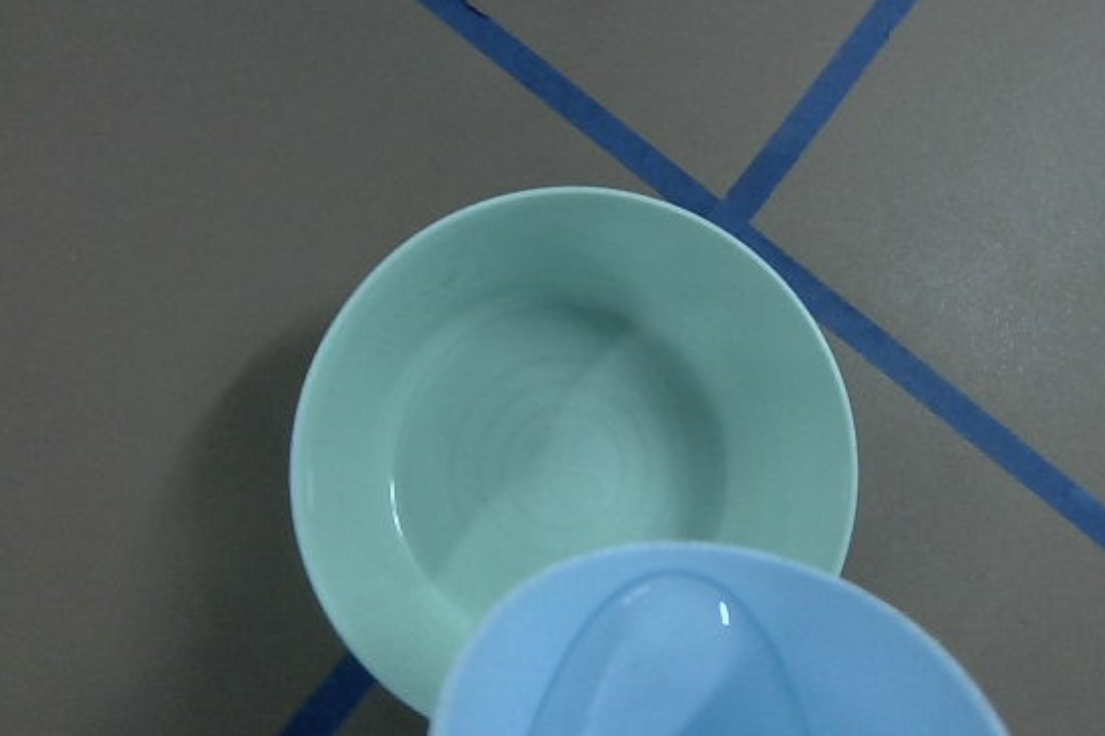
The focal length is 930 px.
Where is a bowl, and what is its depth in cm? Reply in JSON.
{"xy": [570, 373], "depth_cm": 23.9}
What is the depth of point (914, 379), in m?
0.259
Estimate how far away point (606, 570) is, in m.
0.183
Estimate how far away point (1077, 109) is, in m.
0.285
